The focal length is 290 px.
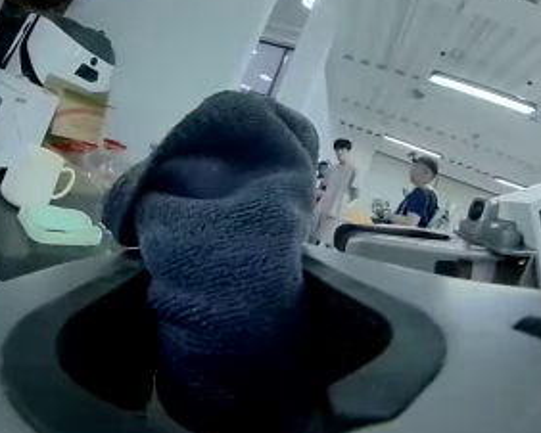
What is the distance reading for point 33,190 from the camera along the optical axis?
371 millimetres

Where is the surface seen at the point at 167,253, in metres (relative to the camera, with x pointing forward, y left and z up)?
(0.081, 0.028, -0.011)

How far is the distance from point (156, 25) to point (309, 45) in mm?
1266

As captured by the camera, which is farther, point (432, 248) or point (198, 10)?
point (198, 10)

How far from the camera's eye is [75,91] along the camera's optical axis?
104.0 cm

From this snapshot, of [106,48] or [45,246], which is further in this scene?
[106,48]

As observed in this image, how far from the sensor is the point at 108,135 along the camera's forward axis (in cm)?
148.1

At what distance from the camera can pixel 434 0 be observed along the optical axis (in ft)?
5.377

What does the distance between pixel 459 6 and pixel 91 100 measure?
251.1 centimetres

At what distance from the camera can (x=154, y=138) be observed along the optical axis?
144.6 centimetres

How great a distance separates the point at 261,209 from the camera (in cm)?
8.5

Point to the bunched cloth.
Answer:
(221, 192)

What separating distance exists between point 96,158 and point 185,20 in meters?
0.967

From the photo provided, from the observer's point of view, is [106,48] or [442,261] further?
[106,48]

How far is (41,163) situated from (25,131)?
0.762 metres

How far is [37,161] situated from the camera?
1.171 ft

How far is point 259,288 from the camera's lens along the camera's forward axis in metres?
0.083

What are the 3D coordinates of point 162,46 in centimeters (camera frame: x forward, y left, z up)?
(140.5, 62.9, 96.6)
